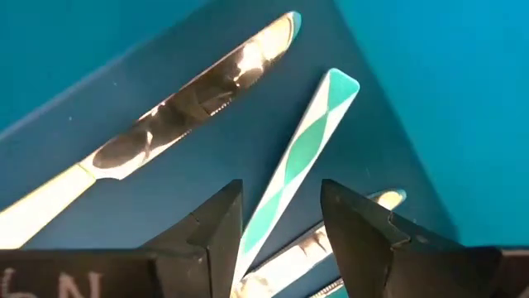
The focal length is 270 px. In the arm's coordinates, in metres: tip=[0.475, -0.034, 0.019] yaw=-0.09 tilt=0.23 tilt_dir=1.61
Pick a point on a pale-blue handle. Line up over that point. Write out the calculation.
Pale-blue handle: pixel (310, 145)
Where the gripper would land: (287, 182)
Error right in the picture ≈ 0.011 m
Error up in the picture ≈ 0.017 m
Picture right, in the arm's axes = (cos(yaw), sin(yaw)) = (cos(-0.09), sin(-0.09)) = (0.996, -0.090)
Picture up, in the arm's axes = (-sin(yaw), cos(yaw)) = (0.090, 0.996)
Move = error right * picture right + error up * picture up = 0.011 * (0.996, -0.090) + 0.017 * (0.090, 0.996) = (0.012, 0.016) m
Goal = tip + move = (0.475, -0.034) + (0.012, 0.016) = (0.487, -0.018) m
Distance to move = sqrt(0.012^2 + 0.016^2) = 0.02000 m
Lined up before moving (within 0.02 m)? 0.02000 >= 0.02, so no
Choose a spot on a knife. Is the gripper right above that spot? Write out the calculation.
Knife: pixel (190, 98)
Where the gripper would land: (287, 182)
Error right in the picture ≈ -0.043 m
Error up in the picture ≈ 0.037 m
Picture right, in the arm's axes = (cos(yaw), sin(yaw)) = (cos(-0.09), sin(-0.09)) = (0.996, -0.090)
Picture up, in the arm's axes = (-sin(yaw), cos(yaw)) = (0.090, 0.996)
Move = error right * picture right + error up * picture up = -0.043 * (0.996, -0.090) + 0.037 * (0.090, 0.996) = (-0.039, 0.041) m
Goal = tip + move = (0.475, -0.034) + (-0.039, 0.041) = (0.436, 0.007) m
Distance to move = sqrt((-0.039)^2 + 0.041^2) = 0.057 m
Lined up (within 0.02 m)? 0.057 >= 0.02, so no
